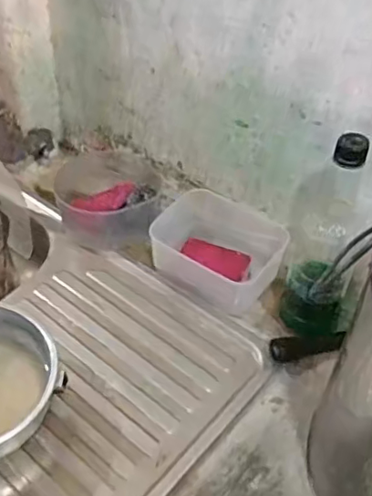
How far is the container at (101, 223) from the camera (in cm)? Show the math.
Endpoints: (55, 200), (160, 201)
Physical size ≈ 15.9 cm
Size in the image = √((160 - 55)² + (201 - 200)²) = 105 px
Focal length ≈ 570 px
Depth = focal length × physical size / size in the image = 570 × 15.9 / 105 = 86.3 cm
